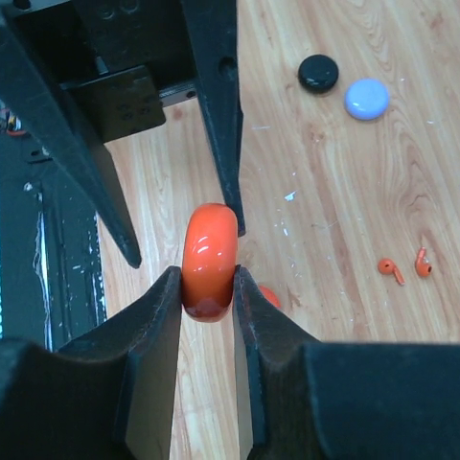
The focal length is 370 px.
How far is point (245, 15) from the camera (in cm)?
49.5
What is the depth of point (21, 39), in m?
0.128
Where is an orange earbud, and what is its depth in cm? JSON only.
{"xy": [387, 267], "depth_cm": 39.1}
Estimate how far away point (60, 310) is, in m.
0.411
